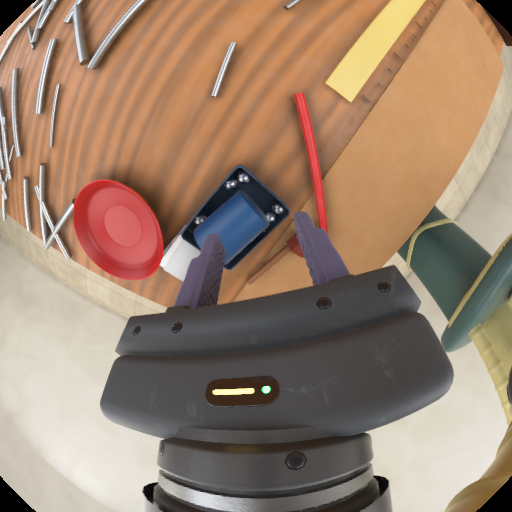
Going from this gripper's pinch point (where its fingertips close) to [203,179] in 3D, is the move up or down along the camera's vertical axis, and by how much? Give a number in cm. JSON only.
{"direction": "up", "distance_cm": 13.0}

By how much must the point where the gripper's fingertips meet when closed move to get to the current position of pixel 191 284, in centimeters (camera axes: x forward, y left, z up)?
(-4.7, 3.6, -3.2)

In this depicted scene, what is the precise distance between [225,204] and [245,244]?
77 millimetres

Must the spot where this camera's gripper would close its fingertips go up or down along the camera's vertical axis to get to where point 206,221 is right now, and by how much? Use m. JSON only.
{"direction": "up", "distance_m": 0.043}

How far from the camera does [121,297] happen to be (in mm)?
1623

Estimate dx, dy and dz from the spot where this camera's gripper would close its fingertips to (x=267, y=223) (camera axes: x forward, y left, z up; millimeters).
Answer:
(186, -18, 38)

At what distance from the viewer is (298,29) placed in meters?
0.187

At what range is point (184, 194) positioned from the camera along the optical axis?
0.378 meters

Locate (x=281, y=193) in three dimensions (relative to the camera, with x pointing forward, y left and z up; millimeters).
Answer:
(381, -50, 121)

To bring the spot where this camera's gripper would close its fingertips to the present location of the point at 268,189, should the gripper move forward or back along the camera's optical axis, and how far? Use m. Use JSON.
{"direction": "forward", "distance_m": 0.187}

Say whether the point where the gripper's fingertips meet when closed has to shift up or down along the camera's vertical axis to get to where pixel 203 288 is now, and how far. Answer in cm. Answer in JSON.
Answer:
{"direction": "down", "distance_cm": 3.4}

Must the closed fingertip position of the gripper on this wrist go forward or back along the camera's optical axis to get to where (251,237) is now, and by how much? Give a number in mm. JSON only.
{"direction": "forward", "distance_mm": 192}

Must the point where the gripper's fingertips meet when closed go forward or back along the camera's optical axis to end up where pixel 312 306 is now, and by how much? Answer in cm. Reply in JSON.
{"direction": "back", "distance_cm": 9.3}

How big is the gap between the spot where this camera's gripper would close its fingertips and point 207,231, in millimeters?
200

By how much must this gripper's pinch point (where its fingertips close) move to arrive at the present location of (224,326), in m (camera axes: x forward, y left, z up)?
(-0.091, 0.011, -0.039)

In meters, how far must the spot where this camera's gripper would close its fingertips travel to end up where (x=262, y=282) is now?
0.365

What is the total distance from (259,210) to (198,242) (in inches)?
4.80

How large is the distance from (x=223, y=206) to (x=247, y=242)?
7.4 centimetres

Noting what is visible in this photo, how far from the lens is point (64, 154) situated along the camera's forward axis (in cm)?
28.9

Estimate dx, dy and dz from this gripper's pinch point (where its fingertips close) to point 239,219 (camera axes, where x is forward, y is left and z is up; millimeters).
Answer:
(165, 27, 41)
